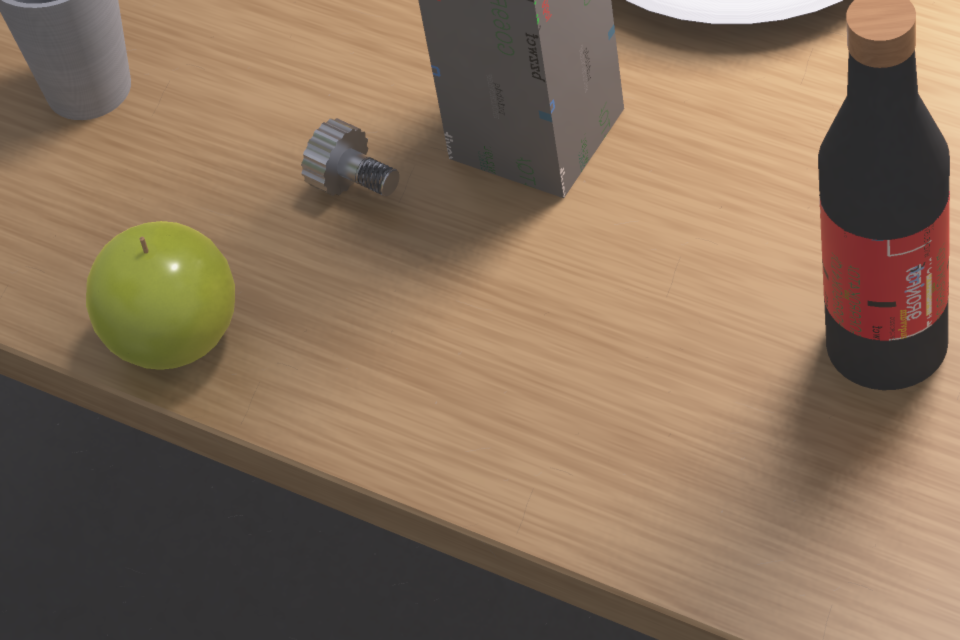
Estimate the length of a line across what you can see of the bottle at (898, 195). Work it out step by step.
Actual size ≈ 5.9 cm
Opposite edges: (819, 195), (949, 195)
Size in pixels = 949 - 819 = 130 px
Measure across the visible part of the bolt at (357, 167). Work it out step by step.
Actual size ≈ 5.1 cm
Opposite edges: (307, 143), (395, 186)
Size in pixels = √((395 - 307)² + (186 - 143)²) = 98 px
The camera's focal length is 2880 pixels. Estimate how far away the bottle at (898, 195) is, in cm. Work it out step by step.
Depth = focal length · actual size / size in pixels = 2880 · 5.9 / 130 = 130.7 cm
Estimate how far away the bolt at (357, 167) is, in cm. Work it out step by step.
Depth = focal length · actual size / size in pixels = 2880 · 5.1 / 98 = 149.9 cm
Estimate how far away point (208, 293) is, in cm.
143.2
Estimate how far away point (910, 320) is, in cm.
136.8
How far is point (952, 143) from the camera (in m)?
1.502
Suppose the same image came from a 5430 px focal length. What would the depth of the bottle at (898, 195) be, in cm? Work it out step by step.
Depth = focal length · actual size / size in pixels = 5430 · 5.9 / 130 = 246.4 cm
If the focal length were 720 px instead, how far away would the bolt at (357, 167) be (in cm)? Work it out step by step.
Depth = focal length · actual size / size in pixels = 720 · 5.1 / 98 = 37.5 cm
